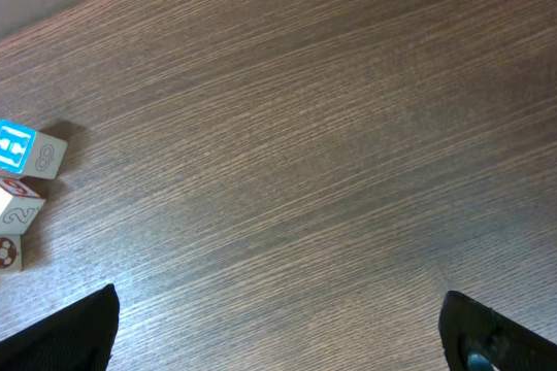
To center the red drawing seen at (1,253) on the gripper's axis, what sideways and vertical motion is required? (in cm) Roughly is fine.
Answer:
Move 19 centimeters left and 6 centimeters down.
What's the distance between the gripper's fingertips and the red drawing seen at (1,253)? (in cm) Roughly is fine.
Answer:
Something like 23 centimeters.
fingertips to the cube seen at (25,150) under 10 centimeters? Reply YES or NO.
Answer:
NO.
